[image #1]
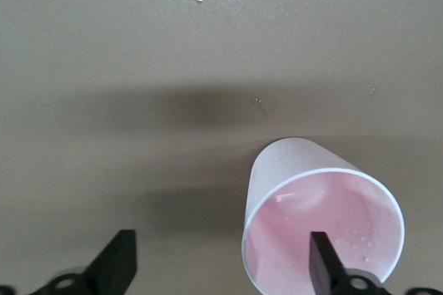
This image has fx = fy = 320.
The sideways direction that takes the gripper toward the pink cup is right.
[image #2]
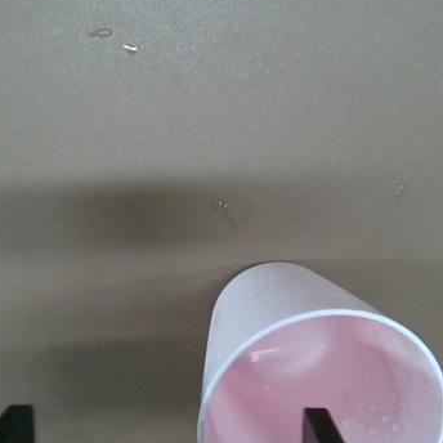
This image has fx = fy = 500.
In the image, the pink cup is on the right.
